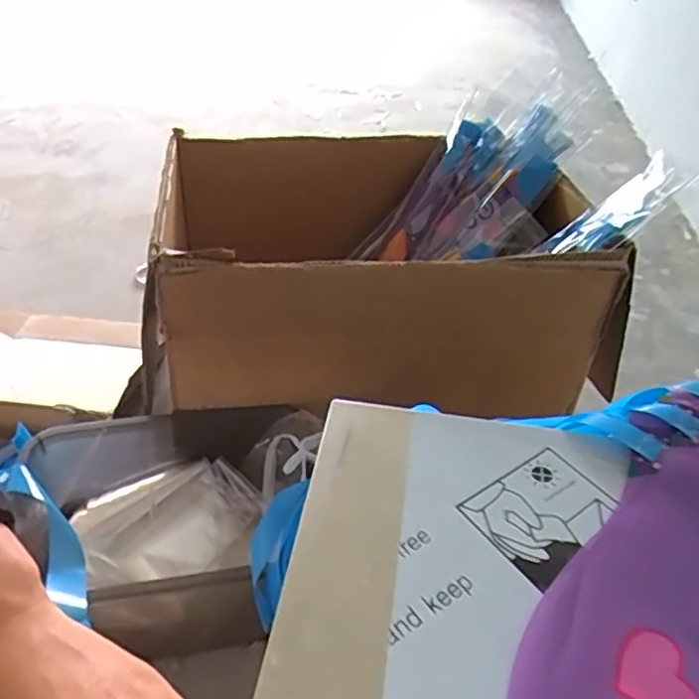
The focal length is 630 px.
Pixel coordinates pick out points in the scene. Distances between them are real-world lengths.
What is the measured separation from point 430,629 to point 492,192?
82.0 cm

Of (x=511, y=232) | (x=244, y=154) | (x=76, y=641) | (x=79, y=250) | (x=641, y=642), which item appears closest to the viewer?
(x=76, y=641)

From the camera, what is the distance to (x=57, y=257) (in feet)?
5.064

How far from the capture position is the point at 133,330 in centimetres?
131.5

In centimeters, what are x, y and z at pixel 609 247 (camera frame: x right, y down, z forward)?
(34.9, -13.7, 84.6)

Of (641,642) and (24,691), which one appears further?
(641,642)

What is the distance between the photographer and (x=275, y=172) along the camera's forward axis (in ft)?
3.677

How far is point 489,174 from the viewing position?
1.142m

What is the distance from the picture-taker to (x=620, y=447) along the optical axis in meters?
0.450

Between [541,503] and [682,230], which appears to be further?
[682,230]

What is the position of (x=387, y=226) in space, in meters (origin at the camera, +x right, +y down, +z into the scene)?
(0.069, -0.223, 1.143)

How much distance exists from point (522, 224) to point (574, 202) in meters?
0.094

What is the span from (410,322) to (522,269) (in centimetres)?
15.8

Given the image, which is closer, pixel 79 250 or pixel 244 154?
pixel 244 154

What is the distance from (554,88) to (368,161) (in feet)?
1.132

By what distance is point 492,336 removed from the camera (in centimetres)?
83.8

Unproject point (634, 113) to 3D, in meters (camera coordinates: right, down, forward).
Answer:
(0.984, -0.813, 2.171)

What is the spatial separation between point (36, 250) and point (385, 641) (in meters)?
1.509

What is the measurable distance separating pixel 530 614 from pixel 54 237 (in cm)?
159.1

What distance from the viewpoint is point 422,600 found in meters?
0.361

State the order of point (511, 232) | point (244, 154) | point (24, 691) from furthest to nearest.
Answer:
1. point (244, 154)
2. point (511, 232)
3. point (24, 691)

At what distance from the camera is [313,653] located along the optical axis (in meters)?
0.337

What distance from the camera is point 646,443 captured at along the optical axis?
1.464 ft
